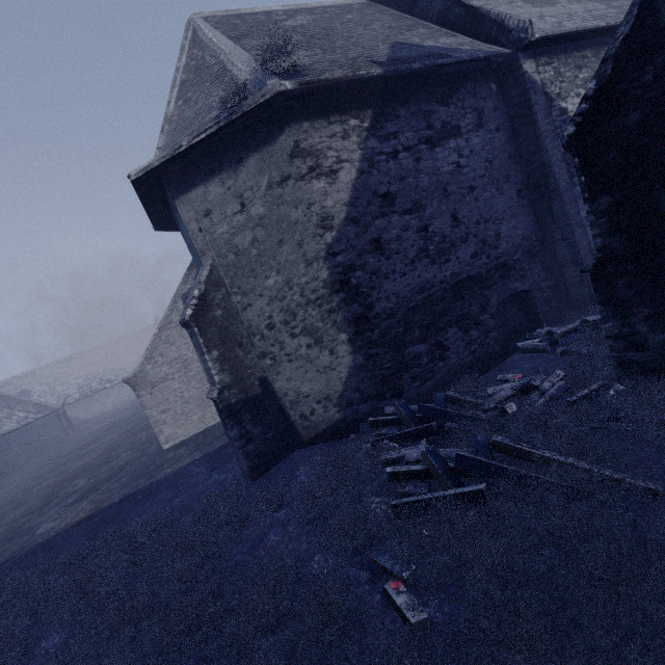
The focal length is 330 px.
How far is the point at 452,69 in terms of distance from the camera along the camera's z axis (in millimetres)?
8070

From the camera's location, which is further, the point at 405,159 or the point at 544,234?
the point at 544,234

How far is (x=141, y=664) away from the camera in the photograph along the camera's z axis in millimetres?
3779

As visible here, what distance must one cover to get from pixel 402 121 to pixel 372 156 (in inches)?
48.6

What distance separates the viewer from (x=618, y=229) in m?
4.58

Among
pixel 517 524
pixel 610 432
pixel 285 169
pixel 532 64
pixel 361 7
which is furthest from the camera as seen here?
pixel 361 7

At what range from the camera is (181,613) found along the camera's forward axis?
14.0 ft

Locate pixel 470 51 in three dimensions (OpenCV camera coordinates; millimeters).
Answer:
(3245, -6624, 7836)

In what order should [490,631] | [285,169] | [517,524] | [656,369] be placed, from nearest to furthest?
[490,631], [517,524], [656,369], [285,169]

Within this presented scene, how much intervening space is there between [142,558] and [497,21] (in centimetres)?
1379

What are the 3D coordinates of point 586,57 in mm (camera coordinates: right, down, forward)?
(6787, -7342, 8883)

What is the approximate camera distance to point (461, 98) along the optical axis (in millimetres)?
8156

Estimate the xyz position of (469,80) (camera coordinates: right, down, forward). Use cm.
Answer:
(339, -625, 825)

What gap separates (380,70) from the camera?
22.0ft

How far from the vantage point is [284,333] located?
25.4ft

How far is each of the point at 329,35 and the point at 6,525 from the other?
19301 mm

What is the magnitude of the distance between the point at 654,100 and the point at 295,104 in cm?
557

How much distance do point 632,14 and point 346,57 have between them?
5.29 metres

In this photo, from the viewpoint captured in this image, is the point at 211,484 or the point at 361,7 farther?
the point at 361,7

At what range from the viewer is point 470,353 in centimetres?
810

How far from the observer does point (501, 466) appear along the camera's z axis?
4258 millimetres

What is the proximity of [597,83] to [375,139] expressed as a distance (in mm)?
4043
